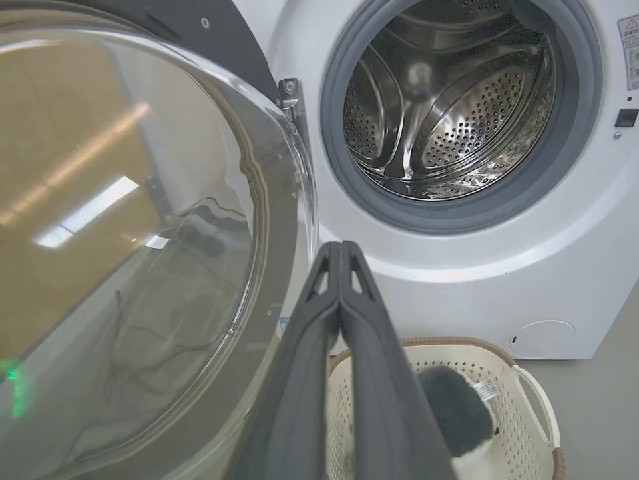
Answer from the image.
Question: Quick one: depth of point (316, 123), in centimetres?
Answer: Looks like 41.5 cm.

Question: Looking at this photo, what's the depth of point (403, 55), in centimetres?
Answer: 67.4 cm or so.

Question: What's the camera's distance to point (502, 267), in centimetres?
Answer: It's about 48.0 cm away.

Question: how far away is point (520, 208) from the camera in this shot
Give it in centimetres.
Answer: About 43.4 cm.

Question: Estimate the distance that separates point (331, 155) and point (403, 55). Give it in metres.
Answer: Looks like 0.402 m.

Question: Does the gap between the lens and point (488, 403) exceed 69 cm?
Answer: No.

